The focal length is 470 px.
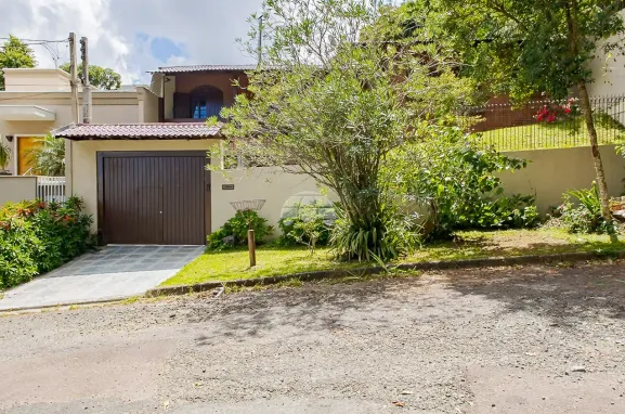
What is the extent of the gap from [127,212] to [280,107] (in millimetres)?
5907

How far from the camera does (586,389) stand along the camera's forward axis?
294cm

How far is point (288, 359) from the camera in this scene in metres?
3.81

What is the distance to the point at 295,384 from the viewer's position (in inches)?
131

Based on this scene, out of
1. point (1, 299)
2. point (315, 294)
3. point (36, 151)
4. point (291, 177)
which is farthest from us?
point (36, 151)

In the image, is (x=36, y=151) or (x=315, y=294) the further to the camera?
(x=36, y=151)

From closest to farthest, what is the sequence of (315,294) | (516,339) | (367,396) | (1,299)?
(367,396) < (516,339) < (315,294) < (1,299)

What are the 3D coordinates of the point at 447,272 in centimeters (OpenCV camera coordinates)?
(198, 96, 689)

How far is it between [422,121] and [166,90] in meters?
14.6

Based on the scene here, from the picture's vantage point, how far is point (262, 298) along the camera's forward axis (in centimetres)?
603

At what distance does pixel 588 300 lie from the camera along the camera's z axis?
4.86 m

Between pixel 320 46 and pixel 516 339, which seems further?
pixel 320 46

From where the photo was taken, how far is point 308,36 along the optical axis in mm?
7164

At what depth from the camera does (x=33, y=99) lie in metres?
17.2

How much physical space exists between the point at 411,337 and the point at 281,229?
6.58 meters

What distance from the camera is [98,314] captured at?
5.95 meters

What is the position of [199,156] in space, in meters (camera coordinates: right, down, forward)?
(-2.65, -1.18, 11.05)

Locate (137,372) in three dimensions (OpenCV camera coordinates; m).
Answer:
(-1.42, 1.34, 3.79)

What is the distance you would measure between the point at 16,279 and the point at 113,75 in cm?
3474

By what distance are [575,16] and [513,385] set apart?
7721 millimetres

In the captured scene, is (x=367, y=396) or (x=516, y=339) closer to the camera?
(x=367, y=396)

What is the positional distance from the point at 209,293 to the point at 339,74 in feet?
12.2

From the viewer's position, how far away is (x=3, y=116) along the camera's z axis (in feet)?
54.7
